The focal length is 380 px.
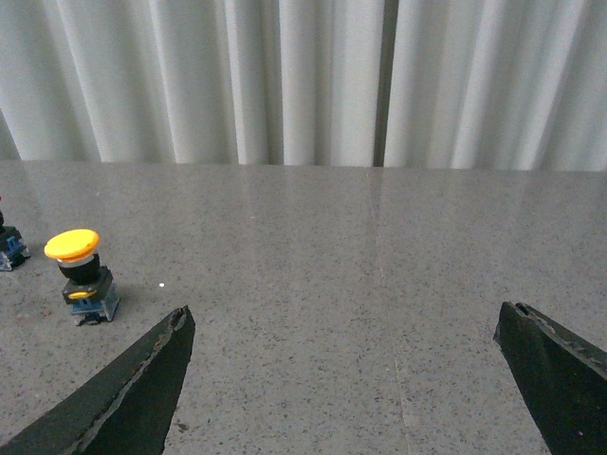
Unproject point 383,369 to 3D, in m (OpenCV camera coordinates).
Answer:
(0.060, 0.103, 0.282)

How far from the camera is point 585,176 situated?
2.034 ft

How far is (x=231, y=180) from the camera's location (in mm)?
603

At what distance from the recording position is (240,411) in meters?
0.25

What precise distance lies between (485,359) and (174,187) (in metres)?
0.48

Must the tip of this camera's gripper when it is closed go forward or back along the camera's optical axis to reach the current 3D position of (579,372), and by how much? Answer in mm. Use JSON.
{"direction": "back", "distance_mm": 26}

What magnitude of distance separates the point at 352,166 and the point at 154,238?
1.150ft

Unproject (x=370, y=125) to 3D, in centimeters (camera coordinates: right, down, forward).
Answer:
(11.1, -17.8, 63.0)

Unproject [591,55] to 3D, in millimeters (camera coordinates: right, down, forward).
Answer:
(442, -272, 576)

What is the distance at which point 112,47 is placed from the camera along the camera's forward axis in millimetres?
614

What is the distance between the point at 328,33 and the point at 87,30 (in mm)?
379

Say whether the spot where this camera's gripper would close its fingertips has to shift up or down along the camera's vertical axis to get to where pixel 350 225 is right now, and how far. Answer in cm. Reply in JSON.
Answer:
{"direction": "up", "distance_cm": 3.1}

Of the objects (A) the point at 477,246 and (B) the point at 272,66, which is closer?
(A) the point at 477,246

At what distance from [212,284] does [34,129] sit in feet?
1.81

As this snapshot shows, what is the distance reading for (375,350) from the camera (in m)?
0.30

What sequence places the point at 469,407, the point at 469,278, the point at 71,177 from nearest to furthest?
the point at 469,407, the point at 469,278, the point at 71,177

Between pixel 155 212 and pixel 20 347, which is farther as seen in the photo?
pixel 155 212

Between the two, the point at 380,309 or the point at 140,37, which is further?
the point at 140,37

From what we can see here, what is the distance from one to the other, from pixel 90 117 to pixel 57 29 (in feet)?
0.46

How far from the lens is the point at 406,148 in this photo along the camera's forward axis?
0.65 meters

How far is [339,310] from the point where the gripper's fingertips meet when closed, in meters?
0.24

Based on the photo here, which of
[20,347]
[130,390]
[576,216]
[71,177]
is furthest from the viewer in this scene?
[71,177]

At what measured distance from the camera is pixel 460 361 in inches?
11.31

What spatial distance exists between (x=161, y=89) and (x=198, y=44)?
9.8cm

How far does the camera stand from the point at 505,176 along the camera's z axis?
61.5cm

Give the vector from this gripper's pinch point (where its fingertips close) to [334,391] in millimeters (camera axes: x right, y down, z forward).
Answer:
(14, 91, 166)

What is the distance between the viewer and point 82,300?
0.31m
